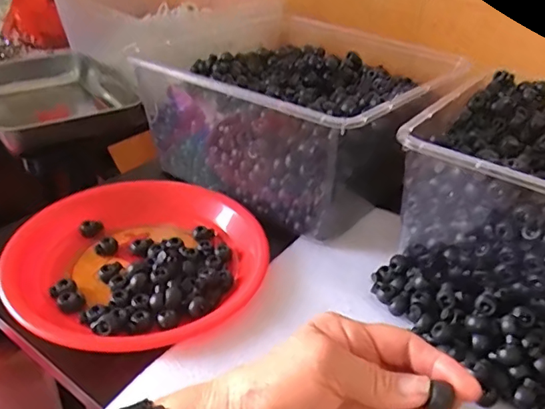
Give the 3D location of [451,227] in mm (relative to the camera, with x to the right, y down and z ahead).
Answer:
(148, 19, 424)

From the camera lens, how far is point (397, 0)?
30.72 inches

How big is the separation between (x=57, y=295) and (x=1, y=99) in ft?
1.656

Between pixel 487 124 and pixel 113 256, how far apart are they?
396 millimetres

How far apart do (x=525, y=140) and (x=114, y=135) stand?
51.6 cm

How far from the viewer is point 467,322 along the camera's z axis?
0.395m

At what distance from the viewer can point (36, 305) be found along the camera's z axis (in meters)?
0.418

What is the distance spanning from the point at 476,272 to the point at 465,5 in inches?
17.69

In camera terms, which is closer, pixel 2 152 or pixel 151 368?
pixel 151 368

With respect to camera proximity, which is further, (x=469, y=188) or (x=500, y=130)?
(x=500, y=130)

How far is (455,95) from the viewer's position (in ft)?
1.650

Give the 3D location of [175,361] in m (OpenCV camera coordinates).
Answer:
(-0.073, 0.118, 0.386)

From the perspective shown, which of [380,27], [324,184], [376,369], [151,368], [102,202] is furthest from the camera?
[380,27]

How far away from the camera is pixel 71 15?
0.834 metres

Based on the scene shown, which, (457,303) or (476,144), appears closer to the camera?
(457,303)

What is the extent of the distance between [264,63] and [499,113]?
0.277m

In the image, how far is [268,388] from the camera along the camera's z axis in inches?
10.87

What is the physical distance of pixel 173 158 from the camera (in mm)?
604

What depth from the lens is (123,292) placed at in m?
0.434

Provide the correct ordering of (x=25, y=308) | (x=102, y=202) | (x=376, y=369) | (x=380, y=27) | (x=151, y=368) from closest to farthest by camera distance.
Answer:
(x=376, y=369) → (x=151, y=368) → (x=25, y=308) → (x=102, y=202) → (x=380, y=27)

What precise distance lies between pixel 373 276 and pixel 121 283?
225 millimetres

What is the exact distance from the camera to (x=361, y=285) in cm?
46.1

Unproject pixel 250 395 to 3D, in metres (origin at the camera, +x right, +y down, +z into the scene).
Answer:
(-0.012, 0.105, 0.280)
